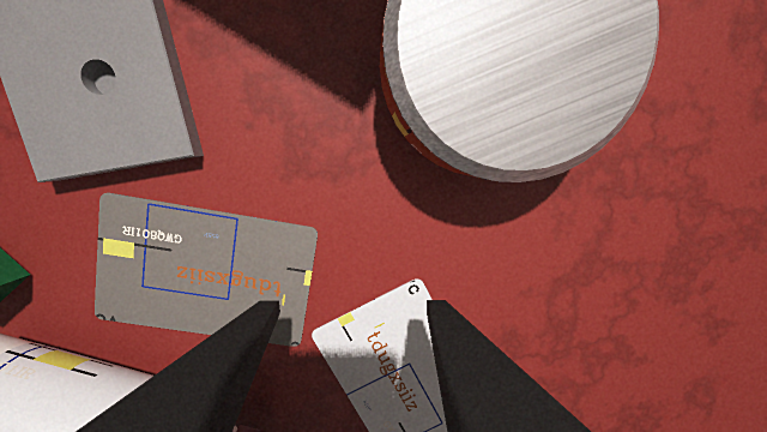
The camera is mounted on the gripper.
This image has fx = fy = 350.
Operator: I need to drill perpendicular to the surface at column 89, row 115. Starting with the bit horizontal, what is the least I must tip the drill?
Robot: About 90 deg
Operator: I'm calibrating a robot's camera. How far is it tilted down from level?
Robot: About 79 deg
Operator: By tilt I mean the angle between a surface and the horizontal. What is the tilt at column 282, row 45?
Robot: About 0 deg
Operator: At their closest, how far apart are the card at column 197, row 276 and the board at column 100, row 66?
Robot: About 0.8 centimeters
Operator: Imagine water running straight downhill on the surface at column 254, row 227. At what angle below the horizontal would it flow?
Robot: About 0 deg
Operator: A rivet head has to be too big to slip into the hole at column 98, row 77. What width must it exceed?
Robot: About 1.2 centimeters
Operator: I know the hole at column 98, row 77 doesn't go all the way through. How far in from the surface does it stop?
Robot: About 0.6 centimeters
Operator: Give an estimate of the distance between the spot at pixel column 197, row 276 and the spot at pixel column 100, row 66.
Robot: About 8.6 centimeters
